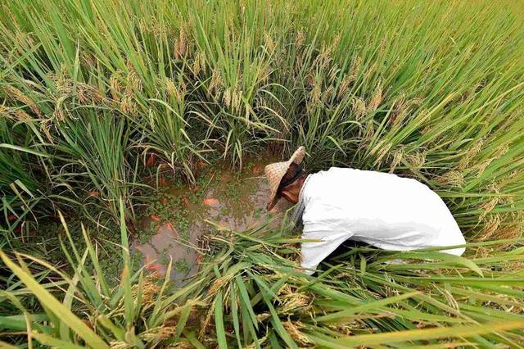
The direct distance between the straw hat at (279, 173) and pixel (394, 67) works out to 1.0 metres.
The camera depth at the straw hat at (279, 173) is 1.6 metres.
Of pixel (246, 183) and the hat brim, the shallower in depth is the hat brim.
Ranking pixel (512, 52) and pixel (394, 67) by depth, the farther comes out as pixel (512, 52).
The estimated distance from the hat brim at (288, 163) to pixel (327, 244) is 0.4 metres.
